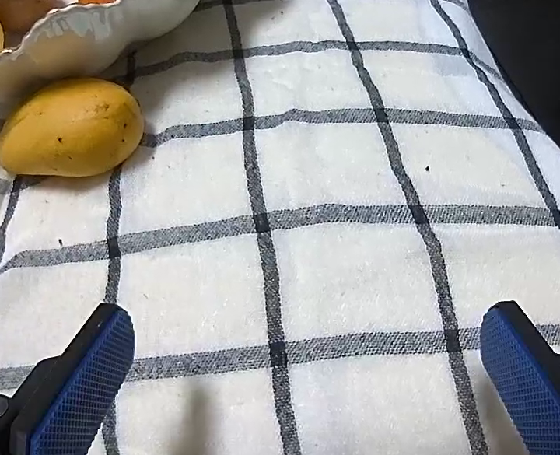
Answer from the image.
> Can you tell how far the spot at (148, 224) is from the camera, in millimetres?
193mm.
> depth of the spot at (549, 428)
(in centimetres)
7.4cm.
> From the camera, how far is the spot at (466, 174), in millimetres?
190mm.
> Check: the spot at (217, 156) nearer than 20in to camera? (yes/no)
Yes.
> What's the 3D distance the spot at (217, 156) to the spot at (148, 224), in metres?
0.043m.
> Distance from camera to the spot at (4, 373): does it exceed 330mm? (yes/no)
No.
